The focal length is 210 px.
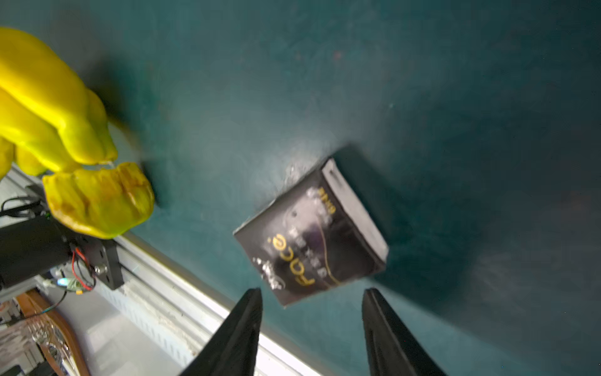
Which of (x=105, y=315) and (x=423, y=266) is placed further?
(x=105, y=315)

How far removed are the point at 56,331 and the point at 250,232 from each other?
2.068ft

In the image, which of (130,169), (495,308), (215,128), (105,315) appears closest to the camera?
(495,308)

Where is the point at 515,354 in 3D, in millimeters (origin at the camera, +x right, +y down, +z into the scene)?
(88, 66, 88)

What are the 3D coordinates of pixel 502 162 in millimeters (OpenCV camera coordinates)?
(69, -8, 73)

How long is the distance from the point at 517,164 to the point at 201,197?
163 mm

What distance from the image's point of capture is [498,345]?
90mm

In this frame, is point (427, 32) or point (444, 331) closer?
point (427, 32)

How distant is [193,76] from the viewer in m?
0.121

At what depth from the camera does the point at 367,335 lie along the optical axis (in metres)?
0.091

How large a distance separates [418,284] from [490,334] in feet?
0.106

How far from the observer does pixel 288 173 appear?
11.1cm

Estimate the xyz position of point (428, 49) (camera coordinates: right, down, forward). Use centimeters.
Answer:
(4.4, -4.4, 7.4)

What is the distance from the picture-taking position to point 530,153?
2.73 inches

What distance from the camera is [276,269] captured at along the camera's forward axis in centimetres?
10.1

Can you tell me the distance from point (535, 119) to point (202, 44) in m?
0.145

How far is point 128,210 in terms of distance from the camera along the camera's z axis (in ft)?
0.492

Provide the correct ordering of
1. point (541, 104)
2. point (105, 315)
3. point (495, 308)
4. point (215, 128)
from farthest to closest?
point (105, 315)
point (215, 128)
point (495, 308)
point (541, 104)

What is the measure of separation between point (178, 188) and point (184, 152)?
0.029m

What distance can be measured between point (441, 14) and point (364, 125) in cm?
4.0

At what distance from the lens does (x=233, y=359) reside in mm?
69

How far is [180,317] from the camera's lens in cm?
20.6
